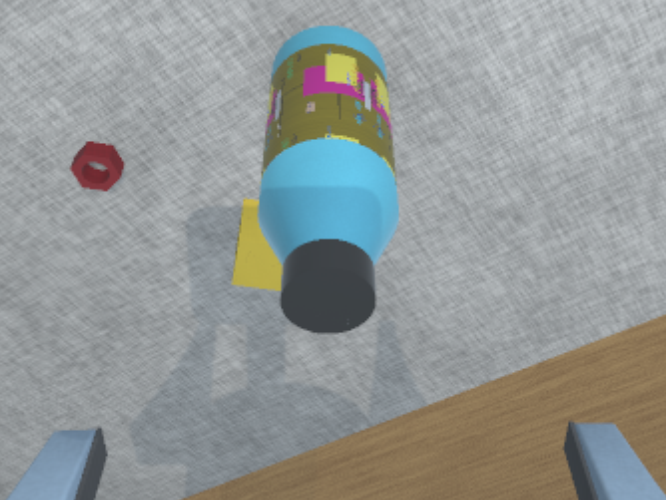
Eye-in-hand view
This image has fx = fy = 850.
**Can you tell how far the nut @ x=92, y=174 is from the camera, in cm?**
39.4

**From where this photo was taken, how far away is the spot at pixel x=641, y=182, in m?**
0.403

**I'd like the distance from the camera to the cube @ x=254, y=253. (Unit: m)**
0.394

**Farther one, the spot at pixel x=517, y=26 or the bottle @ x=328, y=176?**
spot at pixel x=517, y=26

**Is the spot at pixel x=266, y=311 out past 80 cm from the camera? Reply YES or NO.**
NO.

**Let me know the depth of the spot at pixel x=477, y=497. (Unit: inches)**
80.2

